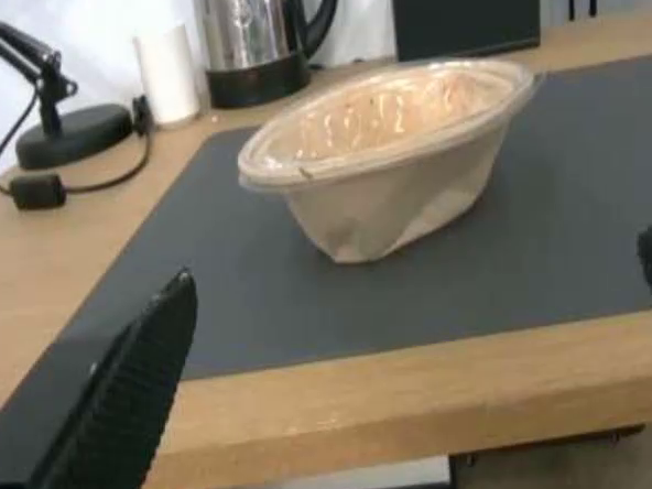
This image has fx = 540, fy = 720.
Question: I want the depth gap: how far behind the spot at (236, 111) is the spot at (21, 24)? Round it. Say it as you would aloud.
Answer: Fifteen centimetres.

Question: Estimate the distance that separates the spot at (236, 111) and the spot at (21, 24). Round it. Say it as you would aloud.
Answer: Forty-three centimetres.

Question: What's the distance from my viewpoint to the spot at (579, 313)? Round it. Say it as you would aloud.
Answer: Twenty-seven centimetres.

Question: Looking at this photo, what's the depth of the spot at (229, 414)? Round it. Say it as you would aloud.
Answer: Twenty-seven centimetres.

